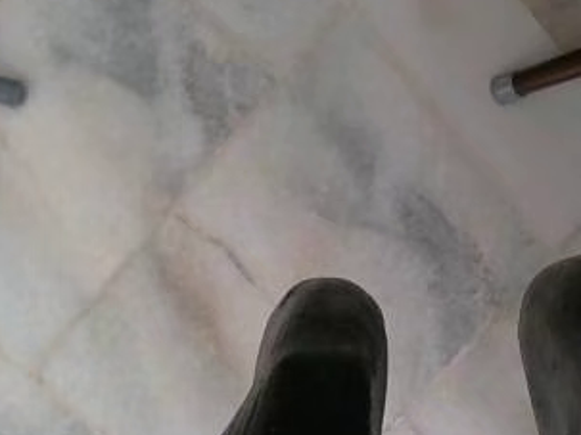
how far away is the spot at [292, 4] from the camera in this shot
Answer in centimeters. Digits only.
75.6
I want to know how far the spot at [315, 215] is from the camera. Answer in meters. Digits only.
0.721
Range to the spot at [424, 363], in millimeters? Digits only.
677
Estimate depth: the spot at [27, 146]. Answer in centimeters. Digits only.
80.4
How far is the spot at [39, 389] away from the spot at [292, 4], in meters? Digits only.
0.435
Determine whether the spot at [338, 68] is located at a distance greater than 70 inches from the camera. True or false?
False
